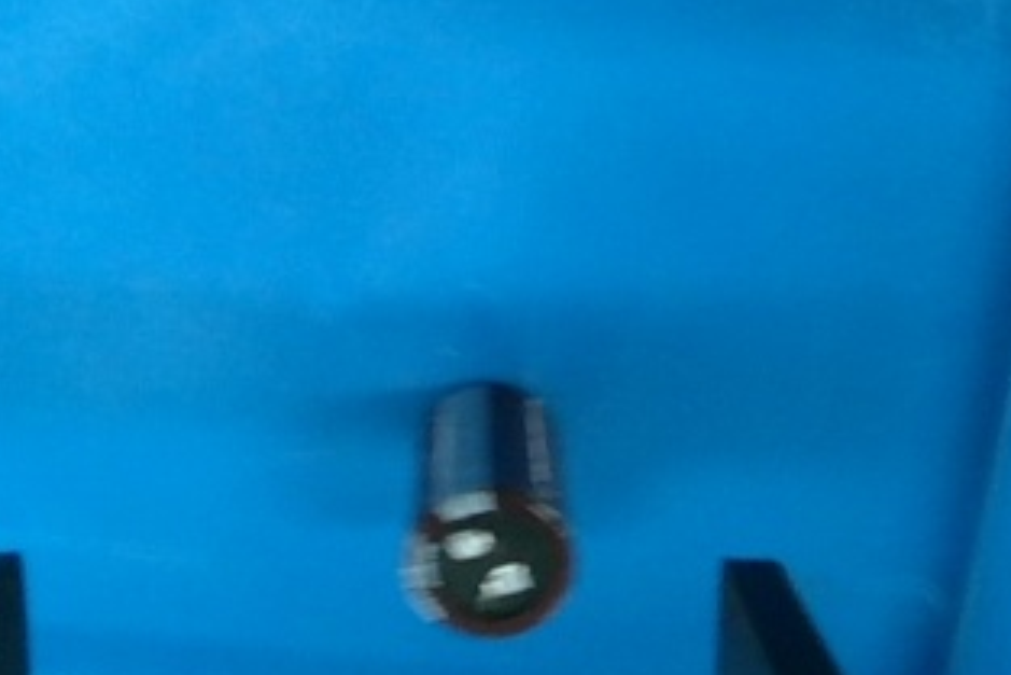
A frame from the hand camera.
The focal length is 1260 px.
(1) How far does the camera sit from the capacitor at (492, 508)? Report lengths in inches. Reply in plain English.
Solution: Seen from the camera, the capacitor at (492, 508) lies at a depth of 8.6 in.
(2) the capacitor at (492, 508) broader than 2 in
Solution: no
